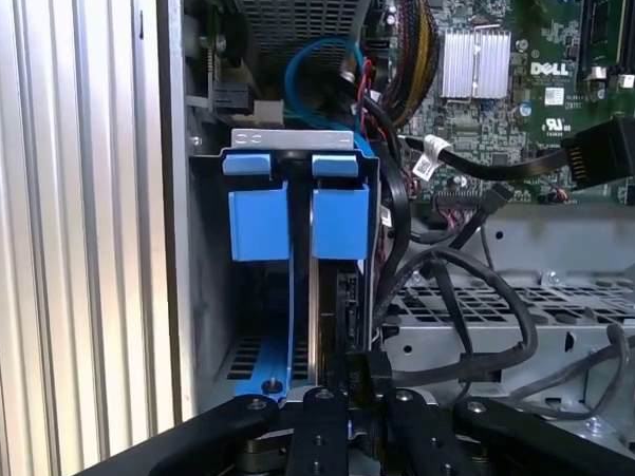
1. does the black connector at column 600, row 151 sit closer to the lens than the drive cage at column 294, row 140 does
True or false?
True
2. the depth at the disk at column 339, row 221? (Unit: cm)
15.4 cm or so.
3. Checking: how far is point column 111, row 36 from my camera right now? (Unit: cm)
The camera is 29.2 cm from point column 111, row 36.
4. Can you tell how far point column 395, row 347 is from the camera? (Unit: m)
Roughly 0.222 m from the viewpoint.
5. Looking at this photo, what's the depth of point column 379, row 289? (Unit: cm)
It's about 21.1 cm away.
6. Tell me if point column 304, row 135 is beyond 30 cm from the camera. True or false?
False
